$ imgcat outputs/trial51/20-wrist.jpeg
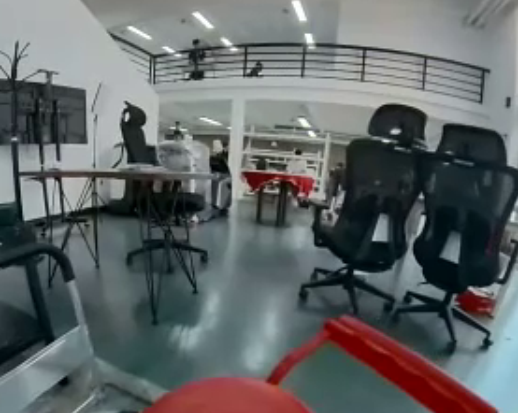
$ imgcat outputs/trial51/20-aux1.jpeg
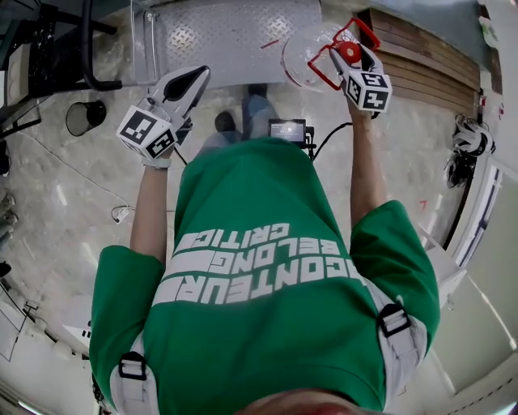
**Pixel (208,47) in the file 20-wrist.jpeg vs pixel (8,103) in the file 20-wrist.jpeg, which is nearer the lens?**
Pixel (8,103) in the file 20-wrist.jpeg, by the look of it.

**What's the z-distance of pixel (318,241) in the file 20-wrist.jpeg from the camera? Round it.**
Around 1.8 metres.

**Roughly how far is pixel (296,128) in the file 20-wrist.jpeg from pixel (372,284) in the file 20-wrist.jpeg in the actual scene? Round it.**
It comes to 6.1 metres.

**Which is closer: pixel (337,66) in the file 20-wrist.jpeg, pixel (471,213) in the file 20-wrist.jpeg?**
Closer: pixel (471,213) in the file 20-wrist.jpeg

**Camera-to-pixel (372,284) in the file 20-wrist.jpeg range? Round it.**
I'd say 2.0 metres.

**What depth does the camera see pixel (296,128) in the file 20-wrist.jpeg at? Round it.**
Pixel (296,128) in the file 20-wrist.jpeg sits about 7.6 metres away.

